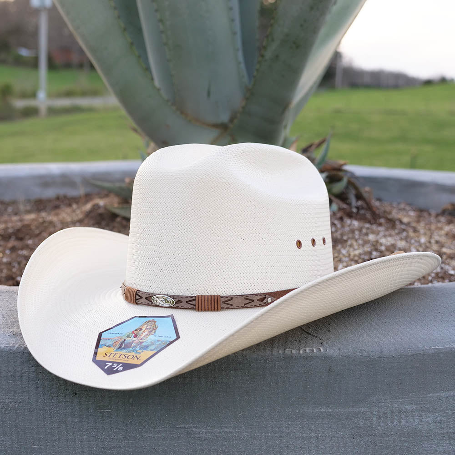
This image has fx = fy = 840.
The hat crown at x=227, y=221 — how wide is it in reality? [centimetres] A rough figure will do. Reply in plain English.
18 cm wide.
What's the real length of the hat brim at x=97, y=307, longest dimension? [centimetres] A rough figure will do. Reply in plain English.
About 36 cm, I think.
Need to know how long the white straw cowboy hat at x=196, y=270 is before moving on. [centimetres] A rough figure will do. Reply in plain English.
37 cm or so.
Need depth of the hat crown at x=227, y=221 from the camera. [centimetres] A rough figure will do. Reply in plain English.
Somewhere near 73 cm.
